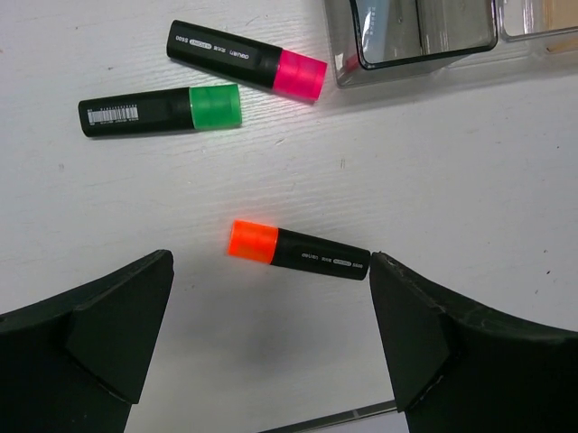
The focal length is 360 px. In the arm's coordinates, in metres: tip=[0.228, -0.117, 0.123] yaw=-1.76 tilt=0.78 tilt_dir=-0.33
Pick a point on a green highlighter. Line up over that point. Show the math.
Green highlighter: pixel (162, 110)
Going straight down, the gripper lands at: (256, 227)
Error right in the image: about -0.061 m
Error up in the image: about 0.078 m
Image right, in the arm's axes = (cos(yaw), sin(yaw)) = (cos(-1.76), sin(-1.76)) = (-0.188, -0.982)
Image up, in the arm's axes = (-sin(yaw), cos(yaw)) = (0.982, -0.188)
Move = error right * image right + error up * image up = -0.061 * (-0.188, -0.982) + 0.078 * (0.982, -0.188) = (0.088, 0.045) m
Target = tip + move = (0.228, -0.117) + (0.088, 0.045) = (0.316, -0.072) m
Distance to move = sqrt(0.088^2 + 0.045^2) = 0.099 m
Lined up already (within 0.02 m)? 0.099 >= 0.02, so no
